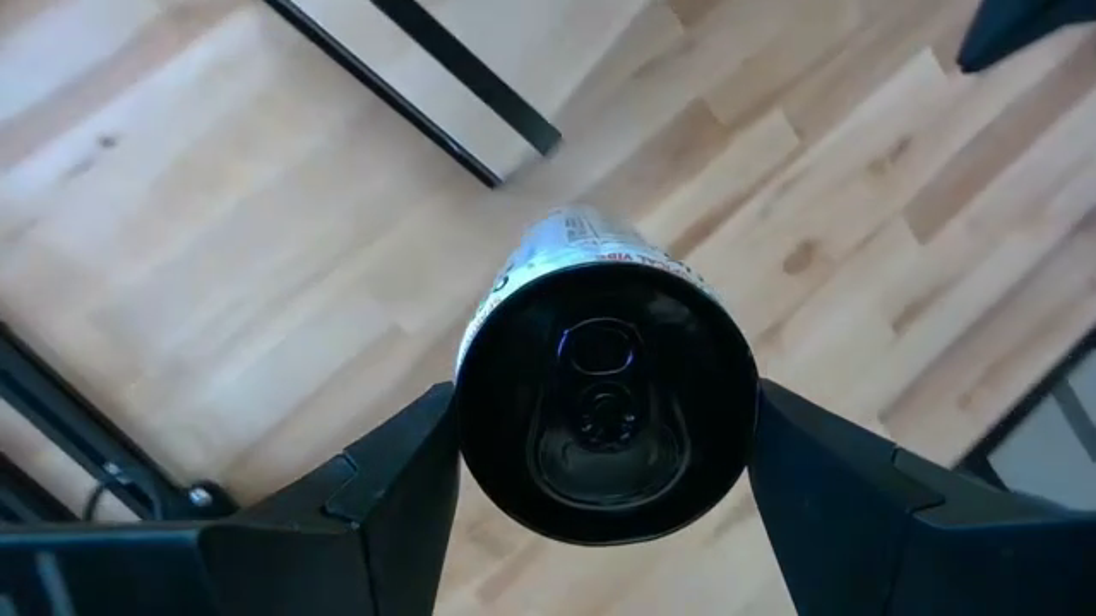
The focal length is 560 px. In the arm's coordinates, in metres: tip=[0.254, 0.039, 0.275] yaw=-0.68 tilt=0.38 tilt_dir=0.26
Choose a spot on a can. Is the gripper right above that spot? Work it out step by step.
Can: pixel (607, 394)
Going straight down, the gripper lands at: (602, 410)
Error right in the picture: about -0.003 m
Error up in the picture: about 0.005 m
Picture right, in the arm's axes = (cos(yaw), sin(yaw)) = (cos(-0.68), sin(-0.68)) = (0.778, -0.629)
Picture up, in the arm's axes = (-sin(yaw), cos(yaw)) = (0.629, 0.778)
Move = error right * picture right + error up * picture up = -0.003 * (0.778, -0.629) + 0.005 * (0.629, 0.778) = (0.001, 0.006) m
New position = tip + move = (0.254, 0.039) + (0.001, 0.006) = (0.255, 0.045) m
Length of the move = sqrt(0.001^2 + 0.006^2) = 0.006 m
Lined up (within 0.02 m)? 0.006 < 0.02, so yes
